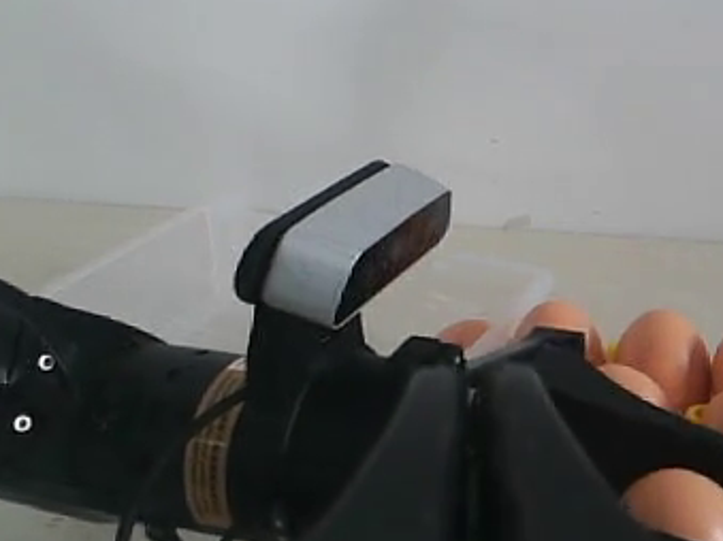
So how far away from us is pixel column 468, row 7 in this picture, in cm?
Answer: 66.3
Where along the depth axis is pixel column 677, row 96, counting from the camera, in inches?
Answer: 25.2
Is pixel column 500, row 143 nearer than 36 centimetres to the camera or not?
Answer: no
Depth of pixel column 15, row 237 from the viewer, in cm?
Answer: 82.8
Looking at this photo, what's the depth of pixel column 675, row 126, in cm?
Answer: 65.2
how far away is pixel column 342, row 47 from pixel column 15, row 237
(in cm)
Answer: 29.6
